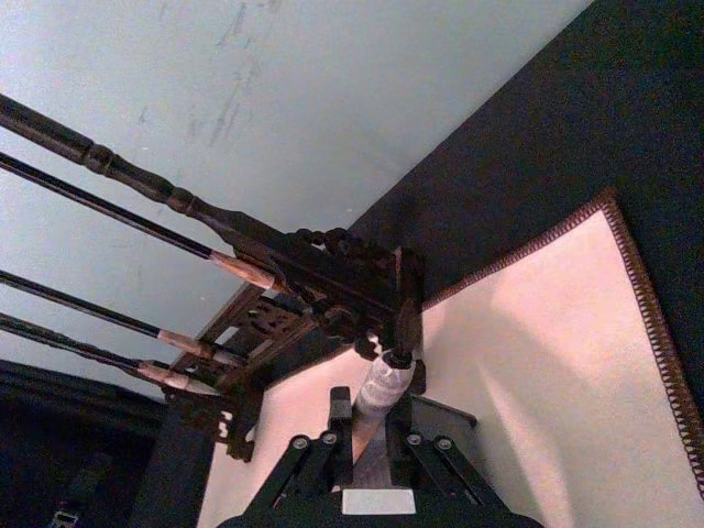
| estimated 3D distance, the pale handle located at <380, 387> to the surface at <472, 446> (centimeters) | 8.3 |
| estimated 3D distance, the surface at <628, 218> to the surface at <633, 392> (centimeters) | 7.6 |
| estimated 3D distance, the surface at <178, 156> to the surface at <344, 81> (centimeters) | 18.2 |
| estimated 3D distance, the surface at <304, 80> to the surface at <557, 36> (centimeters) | 18.0 |
